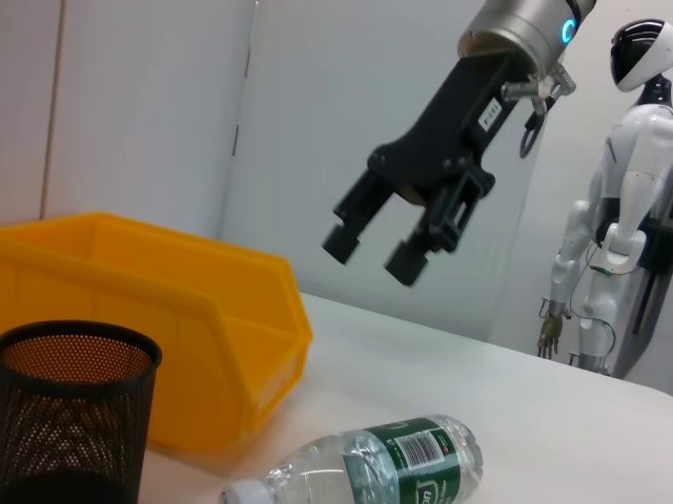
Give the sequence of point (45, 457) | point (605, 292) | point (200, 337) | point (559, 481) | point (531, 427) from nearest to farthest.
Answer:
point (45, 457) → point (200, 337) → point (559, 481) → point (531, 427) → point (605, 292)

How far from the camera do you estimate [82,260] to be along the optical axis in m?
0.43

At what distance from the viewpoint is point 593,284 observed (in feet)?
6.18

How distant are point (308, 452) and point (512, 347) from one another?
2.52 meters

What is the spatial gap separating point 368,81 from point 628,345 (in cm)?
153.5

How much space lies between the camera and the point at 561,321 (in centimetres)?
249.8

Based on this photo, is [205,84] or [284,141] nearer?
[205,84]

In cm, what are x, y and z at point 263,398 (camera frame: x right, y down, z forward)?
(-4.6, 10.1, 44.7)

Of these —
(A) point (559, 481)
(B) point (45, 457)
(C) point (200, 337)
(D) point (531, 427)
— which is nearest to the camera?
(B) point (45, 457)

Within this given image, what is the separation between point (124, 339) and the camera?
0.37 metres

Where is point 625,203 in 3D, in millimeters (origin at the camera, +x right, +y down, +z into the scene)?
(830, -145, 1814)

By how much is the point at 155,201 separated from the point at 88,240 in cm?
15.7

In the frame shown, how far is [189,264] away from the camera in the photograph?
548 millimetres

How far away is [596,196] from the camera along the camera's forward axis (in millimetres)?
2207

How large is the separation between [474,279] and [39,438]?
635mm

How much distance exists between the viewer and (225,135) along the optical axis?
2.802 feet

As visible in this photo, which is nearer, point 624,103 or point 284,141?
point 284,141

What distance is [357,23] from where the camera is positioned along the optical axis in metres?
0.82

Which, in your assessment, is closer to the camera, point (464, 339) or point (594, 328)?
point (464, 339)

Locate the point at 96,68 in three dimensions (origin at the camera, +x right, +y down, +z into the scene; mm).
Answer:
(-196, -157, 544)

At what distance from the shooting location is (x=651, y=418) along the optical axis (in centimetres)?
68.0

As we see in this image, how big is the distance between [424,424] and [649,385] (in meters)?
1.82

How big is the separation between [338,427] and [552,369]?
0.36 m
